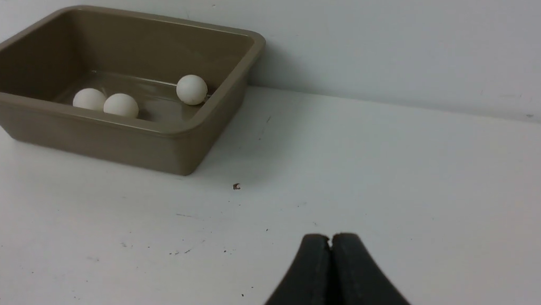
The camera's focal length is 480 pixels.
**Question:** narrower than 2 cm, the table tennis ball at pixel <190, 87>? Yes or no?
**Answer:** No.

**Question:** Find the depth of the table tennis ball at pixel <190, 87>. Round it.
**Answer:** Approximately 62 cm.

